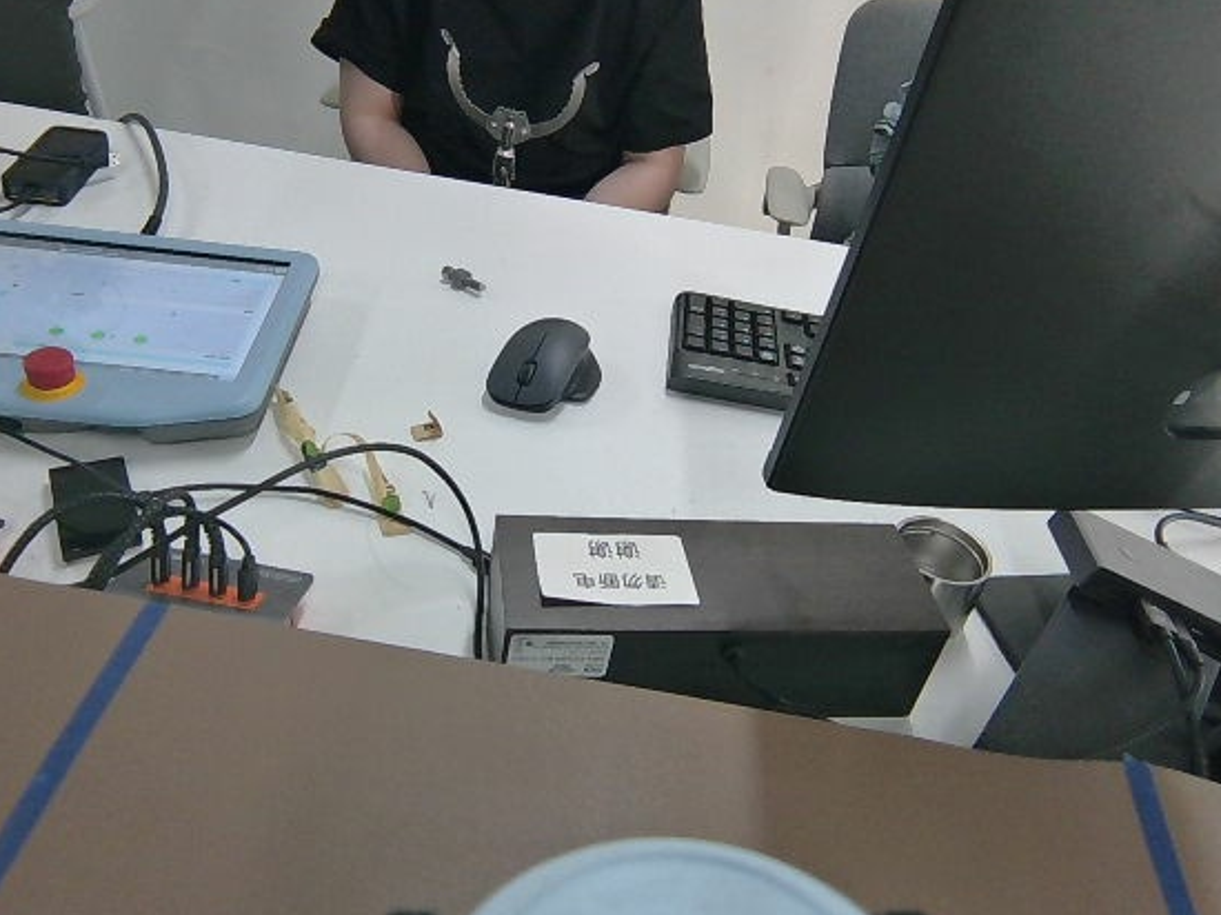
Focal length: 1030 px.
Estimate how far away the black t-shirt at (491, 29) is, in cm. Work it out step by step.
Actual size ≈ 51.0 cm
Edge pixels: (326, 20), (702, 42)
Size in the image = √((702 - 326)² + (42 - 20)²) = 377 px
Distance = focal length × actual size / size in the image = 1030 × 51.0 / 377 = 139.3 cm
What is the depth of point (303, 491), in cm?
62.9
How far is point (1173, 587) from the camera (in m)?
0.59
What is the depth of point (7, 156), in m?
0.93
